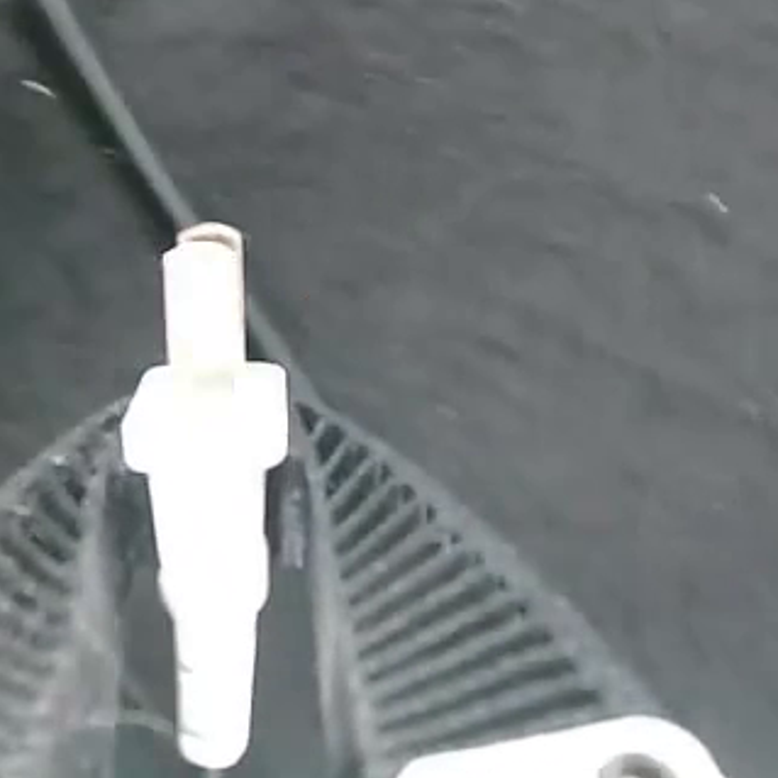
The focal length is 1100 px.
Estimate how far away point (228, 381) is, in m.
0.11
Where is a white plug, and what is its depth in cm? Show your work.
Pixel: (203, 428)
Edges: (204, 225), (204, 767)
Apparent span = 767 − 225 = 542 px
Actual span ≈ 5.9 cm
Distance from the camera = focal length × actual span / apparent span = 1100 × 5.9 / 542 = 12.0 cm
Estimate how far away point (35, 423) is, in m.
0.15
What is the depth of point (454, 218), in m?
0.17
